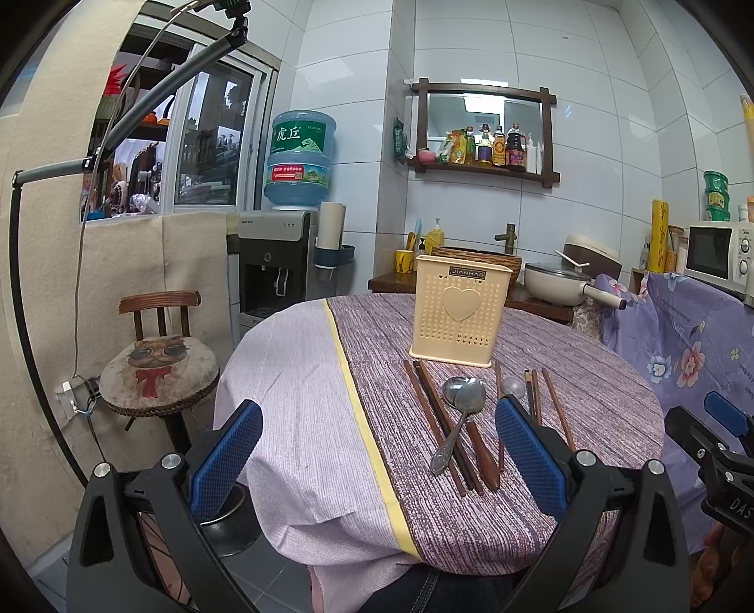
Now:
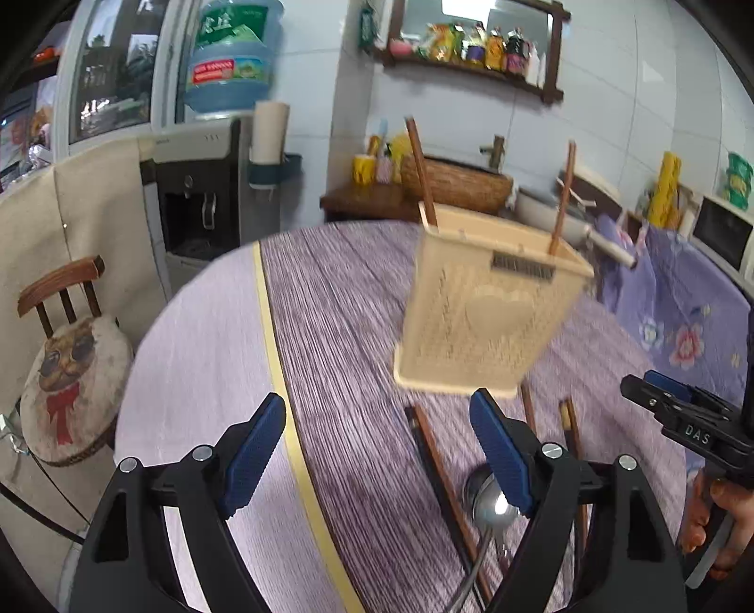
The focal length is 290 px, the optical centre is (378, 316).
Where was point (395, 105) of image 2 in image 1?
[426, 207]
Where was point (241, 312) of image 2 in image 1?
[316, 325]
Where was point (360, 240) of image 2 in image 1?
[396, 302]
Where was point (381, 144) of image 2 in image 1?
[416, 240]
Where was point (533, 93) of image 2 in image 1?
[536, 180]
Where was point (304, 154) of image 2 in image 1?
[356, 246]
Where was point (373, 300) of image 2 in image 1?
[402, 326]
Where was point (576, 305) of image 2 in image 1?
[561, 335]
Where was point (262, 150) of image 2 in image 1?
[325, 239]
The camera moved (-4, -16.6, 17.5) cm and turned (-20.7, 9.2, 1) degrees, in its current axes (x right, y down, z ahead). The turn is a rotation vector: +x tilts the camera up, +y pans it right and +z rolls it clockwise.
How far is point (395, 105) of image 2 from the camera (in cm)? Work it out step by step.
Same point in image 1: (426, 207)
Lens distortion: too large to triangulate
Depth ≈ 95.1 cm
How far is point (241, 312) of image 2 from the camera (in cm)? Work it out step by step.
Same point in image 1: (316, 325)
Lens distortion: too large to triangulate
Depth ≈ 31.7 cm
